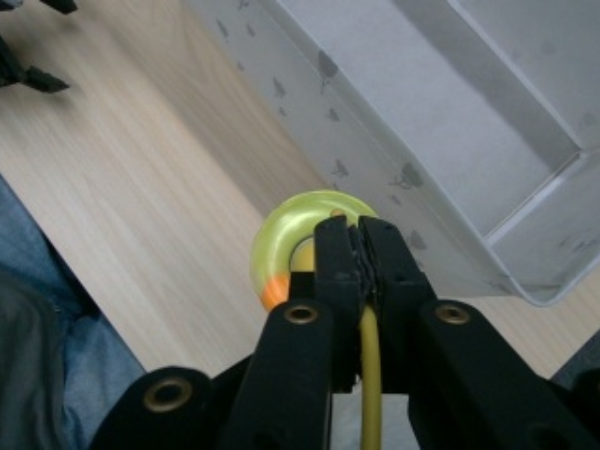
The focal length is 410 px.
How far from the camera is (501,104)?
1.563 feet

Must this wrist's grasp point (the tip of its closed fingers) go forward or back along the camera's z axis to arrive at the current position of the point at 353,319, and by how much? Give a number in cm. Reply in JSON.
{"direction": "back", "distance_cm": 3.0}

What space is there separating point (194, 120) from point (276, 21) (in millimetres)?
203

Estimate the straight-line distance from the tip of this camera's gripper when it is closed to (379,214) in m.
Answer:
0.26

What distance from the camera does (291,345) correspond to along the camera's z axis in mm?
65

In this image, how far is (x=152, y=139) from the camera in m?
0.46

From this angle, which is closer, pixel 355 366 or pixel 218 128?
pixel 355 366

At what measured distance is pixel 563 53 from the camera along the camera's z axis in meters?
0.42

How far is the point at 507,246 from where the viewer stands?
0.41 meters

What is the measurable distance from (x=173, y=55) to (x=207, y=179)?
15.6 cm

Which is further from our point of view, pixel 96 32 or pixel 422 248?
pixel 96 32

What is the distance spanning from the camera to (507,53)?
1.587ft

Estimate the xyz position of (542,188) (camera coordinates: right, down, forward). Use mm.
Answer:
(283, -43, 461)

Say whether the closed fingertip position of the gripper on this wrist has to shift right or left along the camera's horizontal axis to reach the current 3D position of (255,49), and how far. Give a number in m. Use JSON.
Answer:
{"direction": "left", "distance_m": 0.053}

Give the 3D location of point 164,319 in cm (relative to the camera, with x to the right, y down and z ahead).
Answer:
(-14.1, 9.9, 42.9)

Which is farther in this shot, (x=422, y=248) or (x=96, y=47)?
(x=96, y=47)

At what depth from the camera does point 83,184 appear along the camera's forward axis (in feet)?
1.48

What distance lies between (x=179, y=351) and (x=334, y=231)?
1.187 feet

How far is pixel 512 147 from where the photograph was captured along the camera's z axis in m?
0.47

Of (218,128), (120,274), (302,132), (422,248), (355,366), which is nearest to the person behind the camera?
(355,366)

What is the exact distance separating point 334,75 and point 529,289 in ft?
0.66

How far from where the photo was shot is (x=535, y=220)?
41.2 cm

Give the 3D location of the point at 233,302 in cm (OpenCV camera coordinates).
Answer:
(-7.0, 8.2, 43.4)

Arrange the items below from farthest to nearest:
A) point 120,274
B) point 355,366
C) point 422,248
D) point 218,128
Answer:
point 218,128 → point 120,274 → point 422,248 → point 355,366

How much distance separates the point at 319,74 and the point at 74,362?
389 millimetres

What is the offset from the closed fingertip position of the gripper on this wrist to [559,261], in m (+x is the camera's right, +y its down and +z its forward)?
(0.175, 0.020, 0.175)

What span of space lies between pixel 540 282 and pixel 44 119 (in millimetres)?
515
